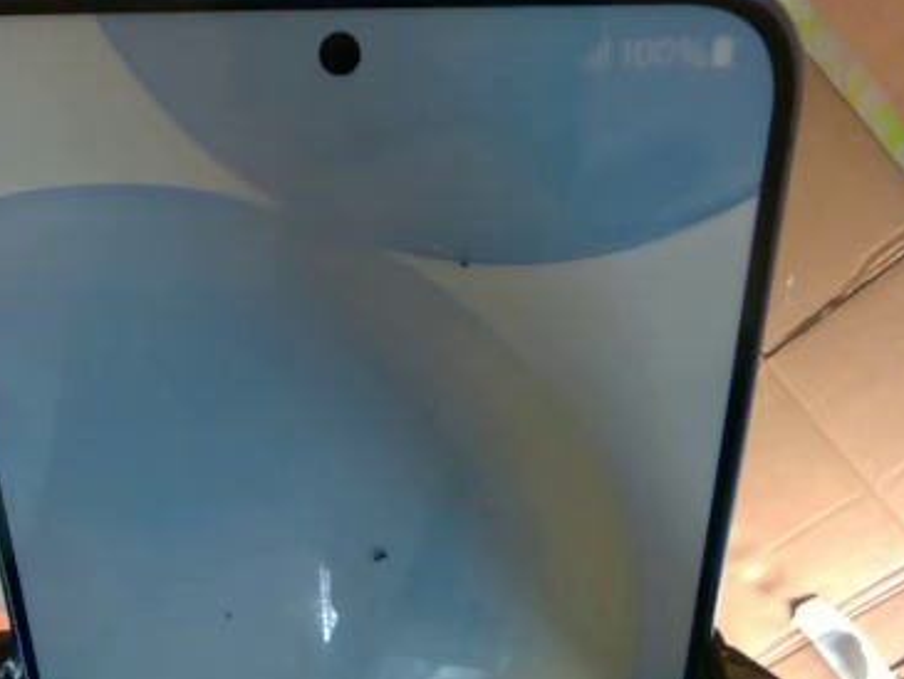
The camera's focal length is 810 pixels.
Input: what's the in-plane offset to the phone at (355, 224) from the tool tip's line
Answer in a sentence.
Output: Translate 0.1 centimetres left and 5.4 centimetres up.
Input: what depth is the phone at
Tell me briefly.
Output: Somewhere near 7.1 centimetres.
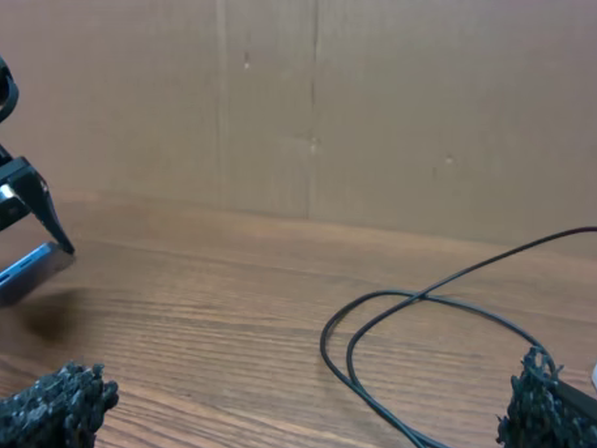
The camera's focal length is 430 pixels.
Input: what depth is the phone at
Tell me briefly.
Output: Somewhere near 30.8 centimetres.
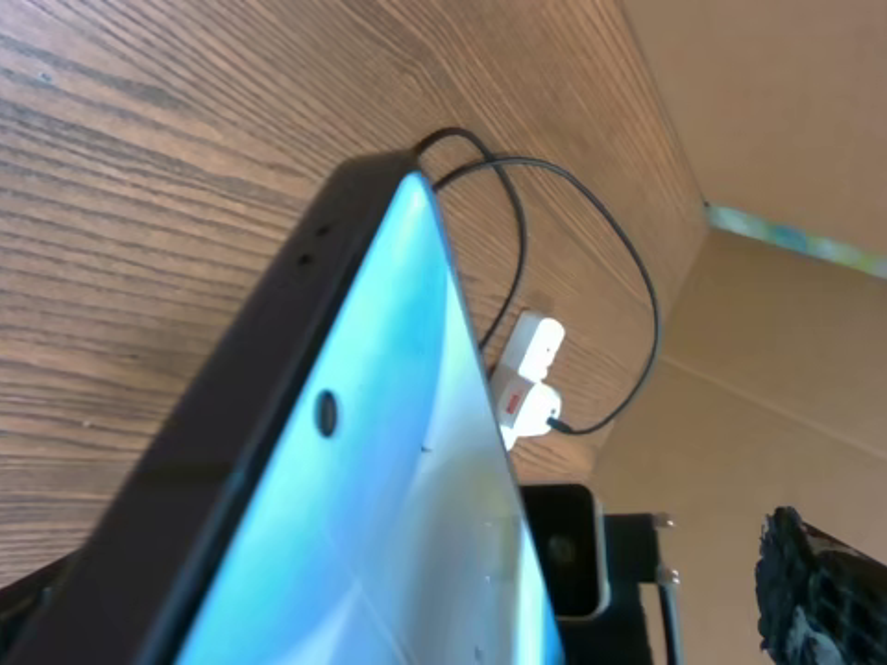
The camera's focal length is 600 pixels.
Input: what depth is the white adapter at (527, 403) at
Tell me briefly.
Output: Somewhere near 52.8 centimetres.
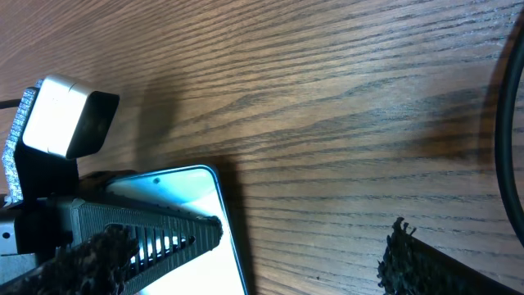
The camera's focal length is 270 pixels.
Input: what depth is the phone at
Tell me briefly.
Output: Somewhere near 18.0 centimetres.
